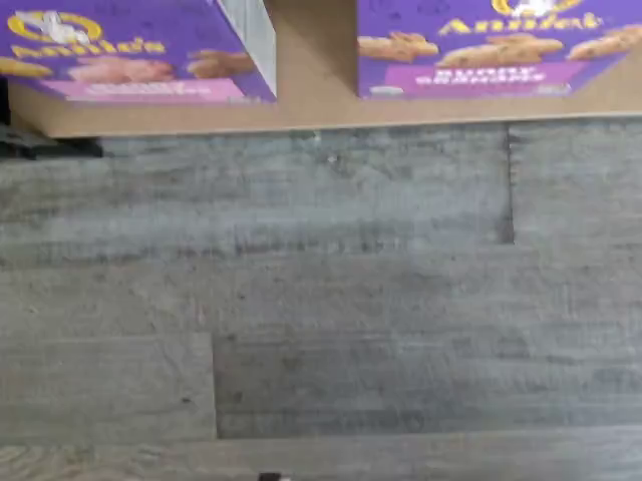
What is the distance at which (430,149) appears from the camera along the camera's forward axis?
0.47m

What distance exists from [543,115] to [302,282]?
0.700ft

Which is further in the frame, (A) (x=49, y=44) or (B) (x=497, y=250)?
(B) (x=497, y=250)

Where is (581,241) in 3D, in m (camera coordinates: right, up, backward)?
(0.193, 0.008, -0.468)

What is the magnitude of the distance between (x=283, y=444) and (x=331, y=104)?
266mm

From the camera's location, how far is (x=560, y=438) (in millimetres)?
469

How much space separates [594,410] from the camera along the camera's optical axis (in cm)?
46.8

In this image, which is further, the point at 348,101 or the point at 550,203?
the point at 550,203

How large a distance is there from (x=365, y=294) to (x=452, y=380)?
0.10 metres

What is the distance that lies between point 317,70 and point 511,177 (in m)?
0.17

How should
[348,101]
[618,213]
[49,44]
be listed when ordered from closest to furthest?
[49,44] → [348,101] → [618,213]

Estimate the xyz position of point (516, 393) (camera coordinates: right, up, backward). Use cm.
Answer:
(14.4, -11.0, -47.1)

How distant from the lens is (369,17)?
253mm

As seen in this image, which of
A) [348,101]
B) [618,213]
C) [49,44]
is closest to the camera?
[49,44]

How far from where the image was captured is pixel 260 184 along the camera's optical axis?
48.0 cm

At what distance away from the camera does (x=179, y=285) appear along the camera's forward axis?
485mm

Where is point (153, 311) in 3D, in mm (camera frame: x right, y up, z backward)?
(-141, -48, -487)

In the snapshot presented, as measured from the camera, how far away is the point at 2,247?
49.3cm

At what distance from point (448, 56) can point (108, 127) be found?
23.7 cm

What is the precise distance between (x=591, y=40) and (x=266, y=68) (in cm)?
17.0

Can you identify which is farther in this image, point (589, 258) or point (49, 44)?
point (589, 258)

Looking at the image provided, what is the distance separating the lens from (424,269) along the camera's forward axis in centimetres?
47.4

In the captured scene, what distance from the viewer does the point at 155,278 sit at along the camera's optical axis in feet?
1.59
